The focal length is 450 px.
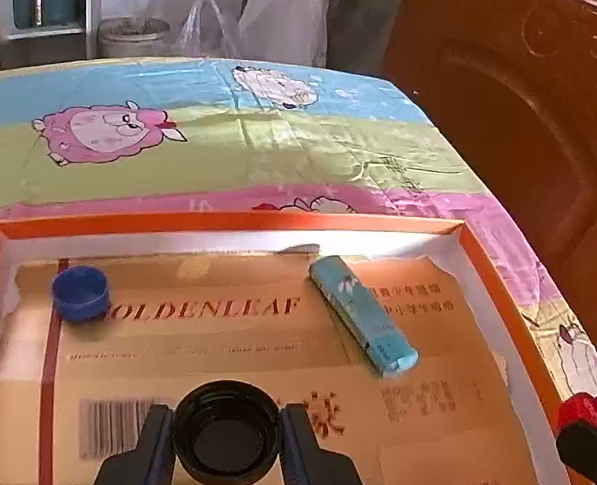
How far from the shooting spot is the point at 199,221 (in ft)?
0.801

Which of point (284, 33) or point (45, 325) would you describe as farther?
point (284, 33)

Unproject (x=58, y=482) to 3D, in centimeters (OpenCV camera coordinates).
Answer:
(-9.5, 9.6, 14.1)

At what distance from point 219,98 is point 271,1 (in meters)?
1.060

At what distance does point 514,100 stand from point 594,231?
25.7 centimetres

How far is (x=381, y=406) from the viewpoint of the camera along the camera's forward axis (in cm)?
21.1

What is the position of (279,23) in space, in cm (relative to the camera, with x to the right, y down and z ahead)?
(-3.7, -69.0, 127.6)

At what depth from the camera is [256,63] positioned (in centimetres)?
52.0

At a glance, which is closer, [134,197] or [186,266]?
[186,266]

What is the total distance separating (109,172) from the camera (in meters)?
0.305

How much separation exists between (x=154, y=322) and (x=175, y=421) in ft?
0.389

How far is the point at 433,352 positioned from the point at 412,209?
146mm

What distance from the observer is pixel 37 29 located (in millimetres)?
1255

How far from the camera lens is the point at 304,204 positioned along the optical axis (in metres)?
0.325

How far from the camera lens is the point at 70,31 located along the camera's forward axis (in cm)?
129.6

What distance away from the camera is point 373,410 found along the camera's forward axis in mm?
208

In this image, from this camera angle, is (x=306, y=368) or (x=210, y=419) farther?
(x=306, y=368)

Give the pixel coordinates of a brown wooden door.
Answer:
(595, 51)

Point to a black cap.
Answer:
[227,434]
